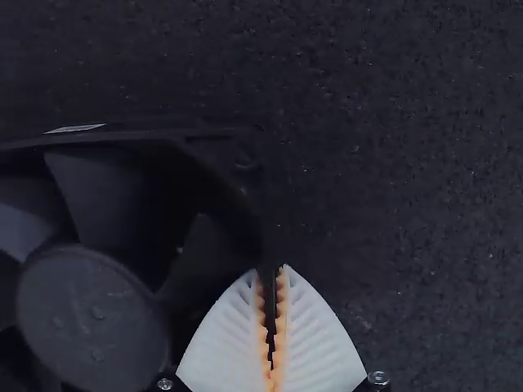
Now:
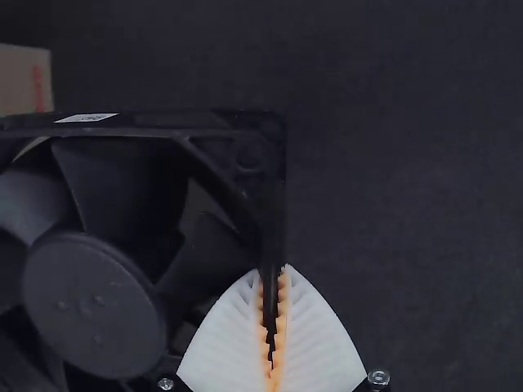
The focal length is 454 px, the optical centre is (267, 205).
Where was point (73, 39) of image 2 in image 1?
out of view
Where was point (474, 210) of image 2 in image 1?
out of view
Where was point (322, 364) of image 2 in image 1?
moved
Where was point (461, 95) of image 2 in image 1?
[414, 293]
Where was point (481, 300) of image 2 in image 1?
out of view
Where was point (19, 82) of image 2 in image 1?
out of view
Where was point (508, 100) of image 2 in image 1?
[500, 290]
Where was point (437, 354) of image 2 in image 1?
out of view
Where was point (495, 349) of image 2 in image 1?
out of view
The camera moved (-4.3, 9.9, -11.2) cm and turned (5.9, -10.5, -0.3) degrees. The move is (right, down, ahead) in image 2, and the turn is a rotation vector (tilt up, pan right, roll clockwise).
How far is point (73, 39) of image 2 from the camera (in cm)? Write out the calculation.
Match in image 1: out of view, so can't triangulate
Depth by eye ≈ 26.8 cm
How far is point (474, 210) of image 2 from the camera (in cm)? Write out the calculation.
Match in image 1: out of view, so can't triangulate
Depth by eye ≈ 22.9 cm
